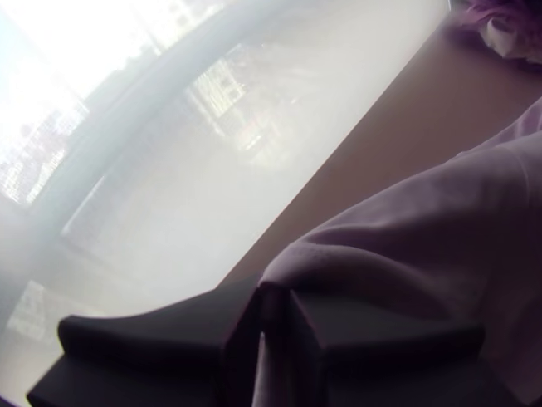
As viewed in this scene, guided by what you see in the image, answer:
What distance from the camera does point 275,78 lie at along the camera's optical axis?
0.431 meters

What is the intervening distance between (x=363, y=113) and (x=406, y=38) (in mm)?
334

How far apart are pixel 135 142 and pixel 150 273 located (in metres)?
0.208

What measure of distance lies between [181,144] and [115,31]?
0.185 m

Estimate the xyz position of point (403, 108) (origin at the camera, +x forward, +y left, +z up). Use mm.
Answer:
(369, -193, 139)

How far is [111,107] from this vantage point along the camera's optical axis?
30.6 cm

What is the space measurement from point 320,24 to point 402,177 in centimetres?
32.0

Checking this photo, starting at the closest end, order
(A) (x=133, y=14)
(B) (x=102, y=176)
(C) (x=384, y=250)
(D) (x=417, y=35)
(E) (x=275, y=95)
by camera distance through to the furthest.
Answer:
(C) (x=384, y=250), (A) (x=133, y=14), (B) (x=102, y=176), (E) (x=275, y=95), (D) (x=417, y=35)

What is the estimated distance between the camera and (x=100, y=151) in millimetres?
319

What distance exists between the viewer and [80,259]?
13.76 inches

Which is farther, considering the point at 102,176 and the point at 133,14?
the point at 102,176

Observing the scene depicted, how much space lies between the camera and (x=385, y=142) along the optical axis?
35.2cm

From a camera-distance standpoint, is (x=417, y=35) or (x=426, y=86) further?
(x=417, y=35)

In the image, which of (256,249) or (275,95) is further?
(275,95)

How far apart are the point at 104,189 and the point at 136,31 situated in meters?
0.213

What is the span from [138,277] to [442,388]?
45.7cm

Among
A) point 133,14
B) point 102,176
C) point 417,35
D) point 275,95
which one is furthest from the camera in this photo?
point 417,35

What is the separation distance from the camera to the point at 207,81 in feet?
1.217

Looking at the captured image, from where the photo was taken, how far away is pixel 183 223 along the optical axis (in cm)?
42.7

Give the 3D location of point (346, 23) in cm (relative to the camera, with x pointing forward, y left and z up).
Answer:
(46.2, -14.6, 34.8)

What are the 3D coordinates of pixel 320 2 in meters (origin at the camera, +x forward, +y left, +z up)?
(0.417, -0.090, 0.360)

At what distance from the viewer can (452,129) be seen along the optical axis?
1.024 feet

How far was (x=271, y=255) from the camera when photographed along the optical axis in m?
0.338
